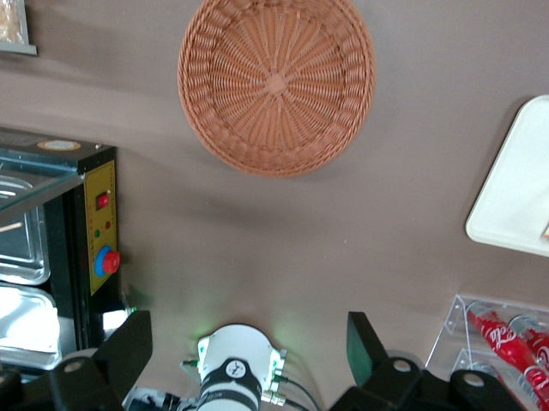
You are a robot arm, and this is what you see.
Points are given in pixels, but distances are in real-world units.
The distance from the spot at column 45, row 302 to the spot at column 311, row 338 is 54 cm.
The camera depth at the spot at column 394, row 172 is 59 cm.
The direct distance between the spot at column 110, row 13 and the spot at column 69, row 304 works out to 49 cm.
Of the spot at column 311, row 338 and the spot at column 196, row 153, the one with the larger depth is the spot at column 311, row 338.
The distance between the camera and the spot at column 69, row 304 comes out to 58 cm.
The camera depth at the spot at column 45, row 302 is 61 cm.
